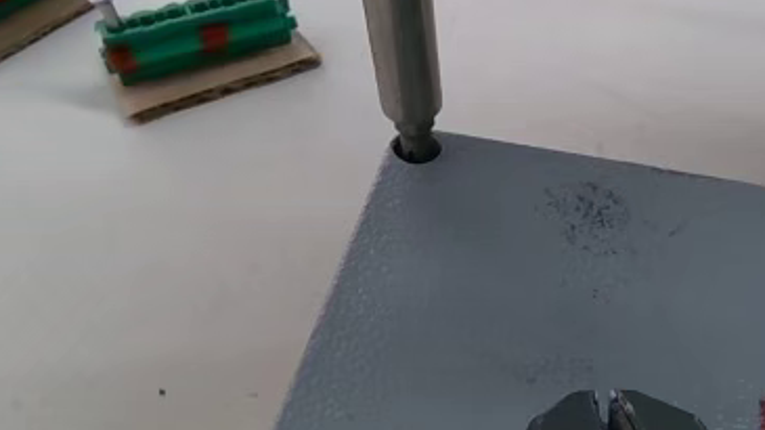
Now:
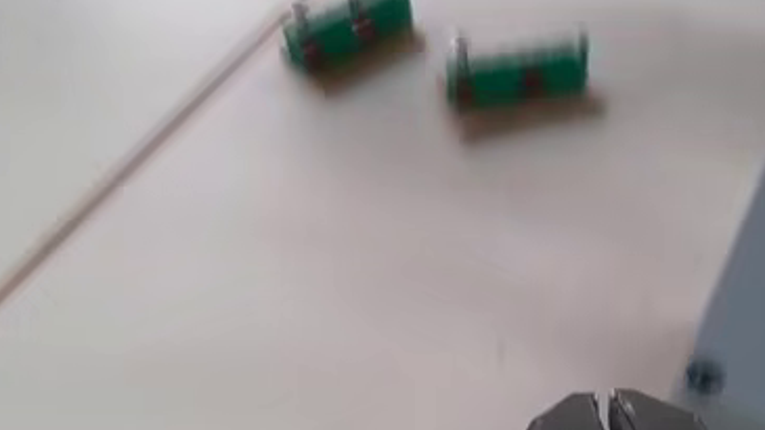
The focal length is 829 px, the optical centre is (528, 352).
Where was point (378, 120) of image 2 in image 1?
[23, 104]
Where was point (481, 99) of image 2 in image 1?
[139, 65]
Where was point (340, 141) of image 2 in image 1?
out of view
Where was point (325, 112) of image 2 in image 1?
out of view
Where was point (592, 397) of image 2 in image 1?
on the gripper
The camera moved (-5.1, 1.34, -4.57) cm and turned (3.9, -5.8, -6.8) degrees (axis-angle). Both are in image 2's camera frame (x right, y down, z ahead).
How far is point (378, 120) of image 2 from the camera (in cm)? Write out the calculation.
Same point in image 1: (23, 104)
Lens distortion: too large to triangulate
Depth ≈ 27.2 cm
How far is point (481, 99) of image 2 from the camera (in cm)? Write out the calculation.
Same point in image 1: (139, 65)
Lens distortion: small
With the camera's turn undone = (139, 65) rotated by (-3.9, 5.8, 6.8) degrees = (275, 100)
Shift in x = 275 − 481 = -206 px
Pixels from centre = 275 − 528 = -253 px
Depth = (focal length × move right − pixels from centre × move ahead) / shift = (829 × (-5.1) − (-253) × (-4.57)) / (-206) = (-4227.9 − 1156.21) / (-206) = -5384.11 / (-206) = 26.1 cm
